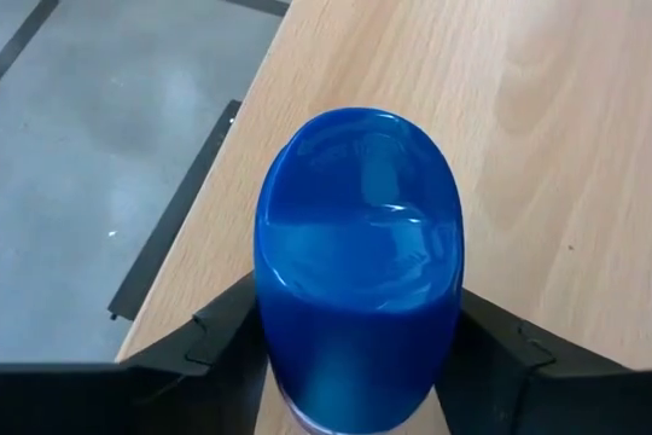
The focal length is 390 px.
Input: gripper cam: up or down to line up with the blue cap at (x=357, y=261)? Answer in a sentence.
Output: Nudge it up.
